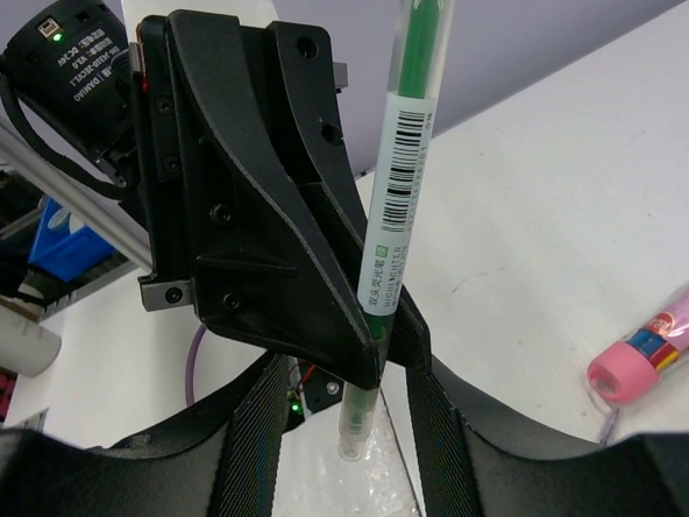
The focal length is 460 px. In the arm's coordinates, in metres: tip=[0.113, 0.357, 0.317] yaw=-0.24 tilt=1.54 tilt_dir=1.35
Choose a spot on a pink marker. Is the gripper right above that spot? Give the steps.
Pink marker: pixel (656, 344)
Spot straight below the gripper: (347, 341)
Offset right in the image ~ 0.144 m
Offset up in the image ~ 0.107 m
Image right, in the arm's axes = (cos(yaw), sin(yaw)) = (cos(-0.24), sin(-0.24)) = (0.971, -0.238)
Image up, in the arm's axes = (-sin(yaw), cos(yaw)) = (0.238, 0.971)
Move = offset right * image right + offset up * image up = 0.144 * (0.971, -0.238) + 0.107 * (0.238, 0.971) = (0.165, 0.070) m
Target = tip + move = (0.113, 0.357) + (0.165, 0.070) = (0.278, 0.427) m
Distance to move = sqrt(0.165**2 + 0.070**2) = 0.179 m
Lined up (within 0.02 m)? 0.179 >= 0.02, so no
